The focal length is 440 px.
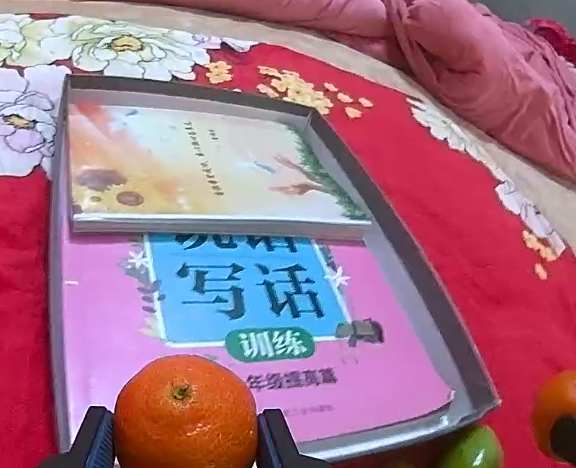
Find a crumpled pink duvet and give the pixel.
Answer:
(449, 29)

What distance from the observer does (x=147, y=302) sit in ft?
0.695

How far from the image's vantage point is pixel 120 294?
209 mm

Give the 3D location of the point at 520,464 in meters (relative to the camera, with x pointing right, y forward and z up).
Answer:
(0.161, 0.235, -0.137)

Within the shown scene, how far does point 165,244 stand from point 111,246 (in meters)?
0.031

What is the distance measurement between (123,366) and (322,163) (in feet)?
0.814

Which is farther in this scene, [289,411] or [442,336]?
[442,336]

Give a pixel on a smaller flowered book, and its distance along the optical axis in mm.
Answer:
[198, 166], 301 mm

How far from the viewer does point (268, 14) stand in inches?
27.50

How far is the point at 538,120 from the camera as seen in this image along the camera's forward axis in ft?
2.340

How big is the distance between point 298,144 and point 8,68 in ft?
0.863

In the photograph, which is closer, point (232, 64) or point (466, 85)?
point (232, 64)

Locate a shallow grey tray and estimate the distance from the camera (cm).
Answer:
[423, 274], 28.9 cm

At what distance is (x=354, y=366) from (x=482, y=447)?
0.282ft

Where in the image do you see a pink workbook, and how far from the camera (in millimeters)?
(248, 332), 223 millimeters

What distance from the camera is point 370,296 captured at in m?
0.286

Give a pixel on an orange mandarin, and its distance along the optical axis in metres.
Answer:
[185,447], 0.090 metres

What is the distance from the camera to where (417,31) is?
0.690 m

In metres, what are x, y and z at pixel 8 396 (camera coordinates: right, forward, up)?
(-0.115, 0.149, -0.066)

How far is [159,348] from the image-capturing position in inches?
7.68

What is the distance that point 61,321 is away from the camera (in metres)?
0.170

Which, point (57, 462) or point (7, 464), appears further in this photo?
point (7, 464)
